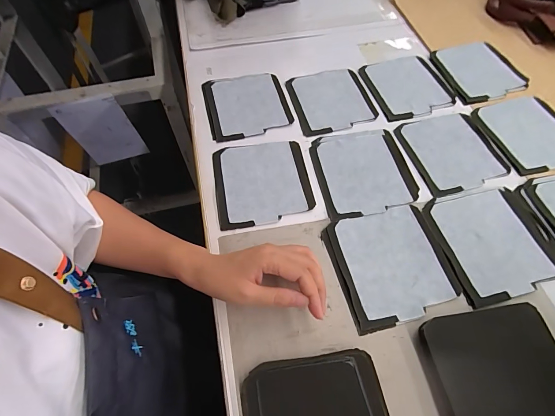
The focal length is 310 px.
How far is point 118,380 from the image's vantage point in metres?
0.269

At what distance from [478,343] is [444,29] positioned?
2.260ft

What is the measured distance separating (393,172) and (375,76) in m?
0.210

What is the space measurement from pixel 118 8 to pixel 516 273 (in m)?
1.557

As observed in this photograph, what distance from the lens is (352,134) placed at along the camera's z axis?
488mm

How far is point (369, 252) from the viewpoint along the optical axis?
0.392 m

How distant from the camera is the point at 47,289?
234 mm

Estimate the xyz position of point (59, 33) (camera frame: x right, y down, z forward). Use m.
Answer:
(-0.508, -0.407, 0.714)

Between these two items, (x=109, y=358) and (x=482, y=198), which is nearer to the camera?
(x=109, y=358)

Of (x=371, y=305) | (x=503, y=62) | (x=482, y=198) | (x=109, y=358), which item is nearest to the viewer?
(x=109, y=358)

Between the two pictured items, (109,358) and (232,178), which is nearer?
(109,358)

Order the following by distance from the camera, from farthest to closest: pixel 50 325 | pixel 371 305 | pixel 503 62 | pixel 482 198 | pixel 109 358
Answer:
pixel 503 62
pixel 482 198
pixel 371 305
pixel 109 358
pixel 50 325

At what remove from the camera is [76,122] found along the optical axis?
712 mm

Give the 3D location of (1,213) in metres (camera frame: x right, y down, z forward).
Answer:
(-0.197, 0.004, 0.217)

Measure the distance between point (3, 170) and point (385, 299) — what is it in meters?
0.380

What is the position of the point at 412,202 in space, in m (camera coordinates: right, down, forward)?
(0.182, -0.008, 0.429)

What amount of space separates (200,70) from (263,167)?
244 millimetres

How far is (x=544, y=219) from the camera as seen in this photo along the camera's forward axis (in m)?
0.422

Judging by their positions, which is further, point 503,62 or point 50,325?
point 503,62

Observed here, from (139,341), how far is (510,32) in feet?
2.655

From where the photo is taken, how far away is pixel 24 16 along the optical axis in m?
0.843

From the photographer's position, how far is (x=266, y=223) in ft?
1.343

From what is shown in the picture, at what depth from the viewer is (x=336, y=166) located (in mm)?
452
